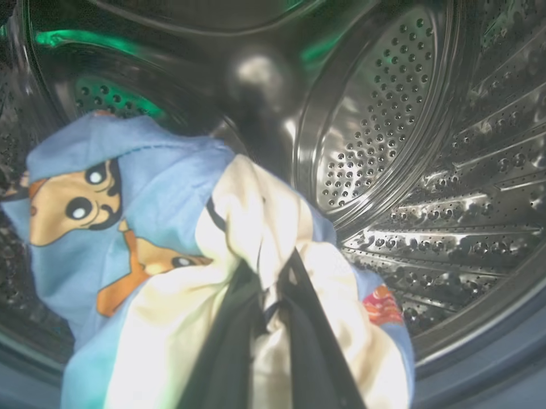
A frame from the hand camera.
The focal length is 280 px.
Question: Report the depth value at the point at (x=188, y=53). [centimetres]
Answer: 31.7 cm

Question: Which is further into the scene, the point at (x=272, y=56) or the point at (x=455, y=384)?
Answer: the point at (x=272, y=56)

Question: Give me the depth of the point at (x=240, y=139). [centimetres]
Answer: 36.6 cm

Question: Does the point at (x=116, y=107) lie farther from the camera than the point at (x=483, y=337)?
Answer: yes

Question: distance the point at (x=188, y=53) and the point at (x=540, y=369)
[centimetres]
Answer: 38.8 cm

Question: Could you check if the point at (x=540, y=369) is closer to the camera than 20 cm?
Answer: yes

